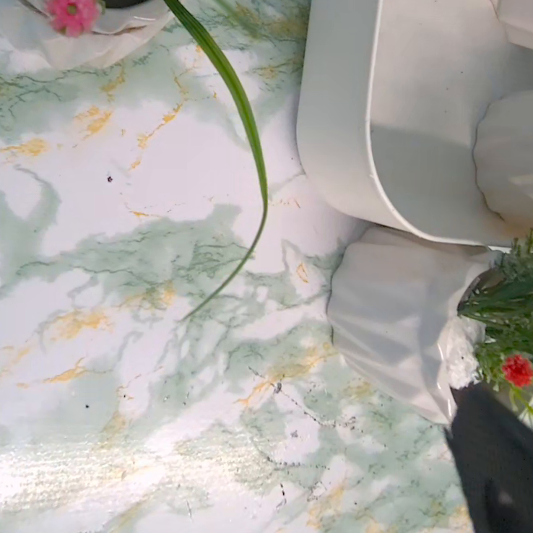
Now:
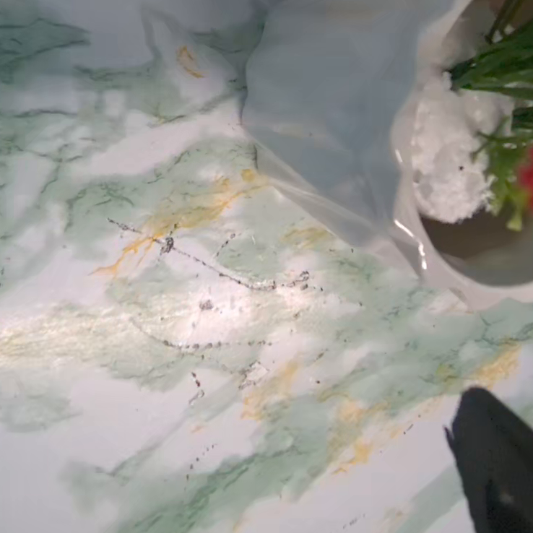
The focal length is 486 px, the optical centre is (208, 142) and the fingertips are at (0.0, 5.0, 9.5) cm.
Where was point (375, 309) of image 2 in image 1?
[393, 451]
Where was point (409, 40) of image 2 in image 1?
[442, 295]
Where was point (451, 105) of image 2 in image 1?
[457, 323]
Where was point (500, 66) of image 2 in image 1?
[482, 308]
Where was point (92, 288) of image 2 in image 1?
[233, 413]
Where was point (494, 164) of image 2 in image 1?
[480, 359]
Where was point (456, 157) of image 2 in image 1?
[460, 351]
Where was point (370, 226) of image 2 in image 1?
[420, 388]
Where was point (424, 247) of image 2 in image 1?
[448, 401]
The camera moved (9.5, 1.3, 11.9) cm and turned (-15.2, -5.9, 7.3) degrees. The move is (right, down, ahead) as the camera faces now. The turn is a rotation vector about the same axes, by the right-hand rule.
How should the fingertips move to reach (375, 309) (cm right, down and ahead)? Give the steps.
Match in image 1: (393, 451)
Lens distortion: small
With the camera's turn undone = (393, 451) rotated by (15.2, 5.9, -7.3) degrees = (456, 277)
Disparity in x = 456 - 375 = 81 px
Pixels from centre = 456 - 208 = 248 px
Depth = (focal length * move right - pixels from centre * move ahead) / disparity = (486 * 9.5 - 248 * 11.9) / 81 = (4617 - 2951.2) / 81 = 1665.8 / 81 = 20.6 cm
Right of the camera ≈ 7.1 cm
Down from the camera ≈ 6.7 cm
From the fingertips = (right, down, depth) - fingertips = (7.1, 6.7, 20.6) - (0.0, 5.0, 9.5) = (7.1, 1.7, 11.1) cm
Between the fingers? no
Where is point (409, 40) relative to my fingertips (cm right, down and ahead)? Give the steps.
Match in image 1: (442, 295)
Lens distortion: small
With the camera's turn undone = (442, 295) rotated by (15.2, 5.9, -7.3) degrees = (506, 132)
Disparity in x = 506 - 409 = 97 px
Pixels from centre = 506 - 208 = 298 px
Depth = (focal length * move right - pixels from centre * move ahead) / disparity = (486 * 9.5 - 298 * 11.9) / 97 = (4617 - 3546.2) / 97 = 1070.8 / 97 = 11.0 cm
Right of the camera ≈ 4.5 cm
Down from the camera ≈ -2.1 cm
From the fingertips = (right, down, depth) - fingertips = (4.5, -2.1, 11.0) - (0.0, 5.0, 9.5) = (4.5, -7.1, 1.5) cm
Between the fingers? no
